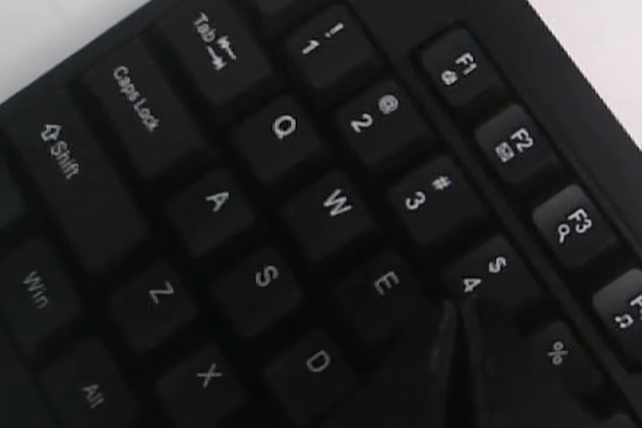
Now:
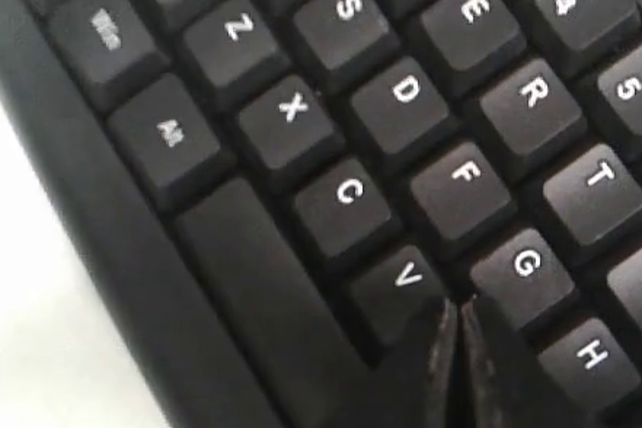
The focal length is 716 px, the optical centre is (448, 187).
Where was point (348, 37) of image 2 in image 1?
[265, 307]
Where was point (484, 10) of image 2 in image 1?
[393, 285]
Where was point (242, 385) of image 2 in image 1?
out of view
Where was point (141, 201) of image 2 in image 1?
out of view
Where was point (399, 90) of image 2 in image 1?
[311, 363]
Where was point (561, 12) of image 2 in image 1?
[465, 290]
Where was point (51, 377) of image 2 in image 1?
out of view
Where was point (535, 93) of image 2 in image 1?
hidden
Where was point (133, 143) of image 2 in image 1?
[59, 405]
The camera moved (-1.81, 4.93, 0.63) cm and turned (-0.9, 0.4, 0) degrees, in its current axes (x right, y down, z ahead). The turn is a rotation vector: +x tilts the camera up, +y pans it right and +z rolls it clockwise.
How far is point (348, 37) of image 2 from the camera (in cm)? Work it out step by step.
Match in image 1: (265, 307)
Lens distortion: small
With the camera's turn undone = (265, 307) rotated by (0.9, -0.4, 0) degrees = (260, 296)
Disparity in y = 296 − 37 = 259 px
Pixels from centre = 296 − 187 = 109 px
Depth = (focal length × move down − pixels from centre × move ahead) ÷ disparity = (716 × 4.93 − 109 × 0.63) ÷ 259 = (3529.88 − 68.67) ÷ 259 = 3461.21 ÷ 259 = 13.4 cm
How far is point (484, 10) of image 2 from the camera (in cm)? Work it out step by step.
Match in image 1: (393, 285)
Lens distortion: small
With the camera's turn undone = (393, 285) rotated by (0.9, -0.4, 0) degrees = (388, 274)
Disparity in y = 274 − 10 = 264 px
Pixels from centre = 274 − 187 = 87 px
Depth = (focal length × move down − pixels from centre × move ahead) ÷ disparity = (716 × 4.93 − 87 × 0.63) ÷ 264 = (3529.88 − 54.81) ÷ 264 = 3475.07 ÷ 264 = 13.2 cm
